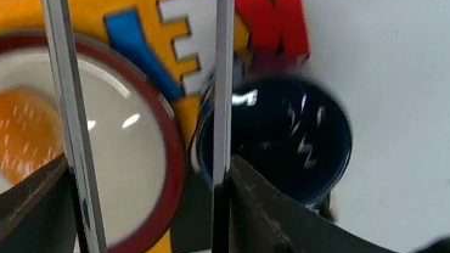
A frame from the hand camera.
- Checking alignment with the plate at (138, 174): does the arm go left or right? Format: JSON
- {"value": "left"}
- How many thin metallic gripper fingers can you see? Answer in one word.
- Two
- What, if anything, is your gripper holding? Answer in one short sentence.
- My gripper is open and doesn't appear to be holding anything.
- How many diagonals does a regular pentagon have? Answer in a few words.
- Five diagonals
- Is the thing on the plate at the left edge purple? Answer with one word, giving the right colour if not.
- Orange
